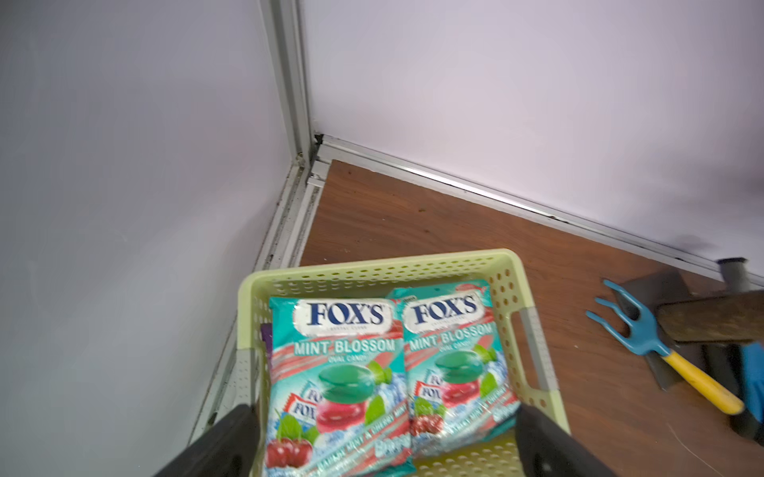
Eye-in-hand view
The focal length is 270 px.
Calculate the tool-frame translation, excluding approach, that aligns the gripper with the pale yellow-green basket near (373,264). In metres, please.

It's 0.009 m left and 0.047 m down in the gripper's frame.

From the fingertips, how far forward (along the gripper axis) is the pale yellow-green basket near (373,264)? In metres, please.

Estimated 0.180 m.

